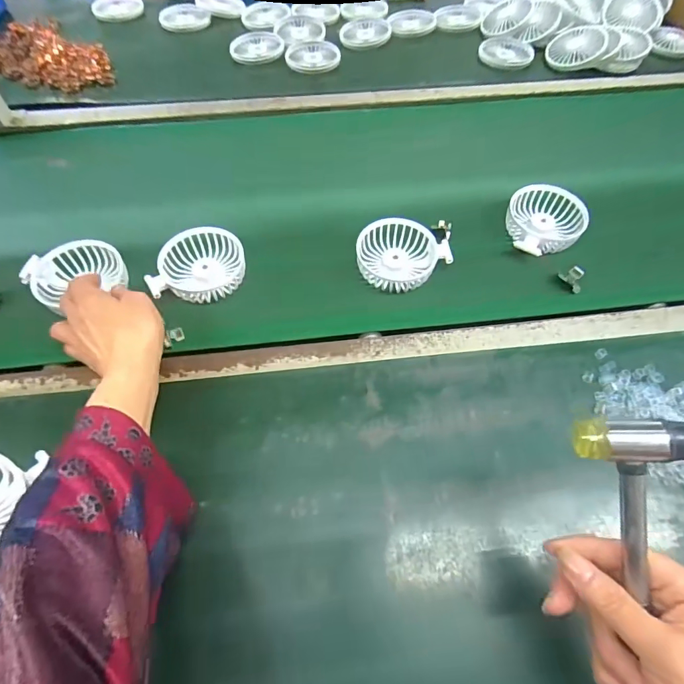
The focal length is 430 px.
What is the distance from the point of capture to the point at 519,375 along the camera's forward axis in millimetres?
414

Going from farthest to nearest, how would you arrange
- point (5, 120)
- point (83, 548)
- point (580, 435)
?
1. point (5, 120)
2. point (580, 435)
3. point (83, 548)

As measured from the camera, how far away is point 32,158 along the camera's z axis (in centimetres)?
56.2

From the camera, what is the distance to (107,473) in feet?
0.851

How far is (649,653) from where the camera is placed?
225 millimetres

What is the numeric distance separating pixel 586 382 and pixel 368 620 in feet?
0.949

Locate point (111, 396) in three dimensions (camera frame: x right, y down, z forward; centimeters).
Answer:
(-16.5, 3.9, 30.6)

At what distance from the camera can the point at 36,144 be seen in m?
0.561

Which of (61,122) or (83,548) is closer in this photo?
(83,548)

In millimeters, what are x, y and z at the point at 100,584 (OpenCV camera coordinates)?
(-122, 123, 216)

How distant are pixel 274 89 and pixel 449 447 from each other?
593 millimetres

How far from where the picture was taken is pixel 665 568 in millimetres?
245

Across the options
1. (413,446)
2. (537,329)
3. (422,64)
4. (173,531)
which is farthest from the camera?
(422,64)

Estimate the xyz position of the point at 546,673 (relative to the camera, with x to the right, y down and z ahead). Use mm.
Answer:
(150, 244, 314)

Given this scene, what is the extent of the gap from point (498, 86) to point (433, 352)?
49.3 centimetres

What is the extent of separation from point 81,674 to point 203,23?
2.972ft

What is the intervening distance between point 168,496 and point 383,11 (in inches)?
33.89

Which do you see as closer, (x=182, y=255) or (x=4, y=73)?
(x=182, y=255)

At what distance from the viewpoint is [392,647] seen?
315 mm

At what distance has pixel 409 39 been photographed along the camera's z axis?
0.719 metres

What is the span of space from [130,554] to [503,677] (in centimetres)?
27.2

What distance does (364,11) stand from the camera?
0.762 meters
